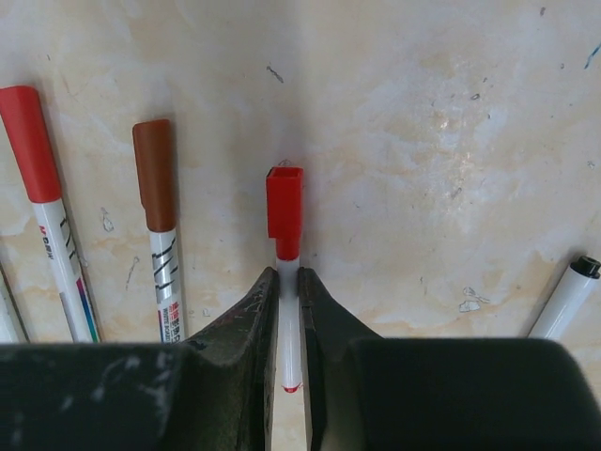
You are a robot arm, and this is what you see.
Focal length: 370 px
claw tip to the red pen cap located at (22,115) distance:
11.3 centimetres
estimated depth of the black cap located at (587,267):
13.4 centimetres
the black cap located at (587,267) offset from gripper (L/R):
11.0 centimetres right
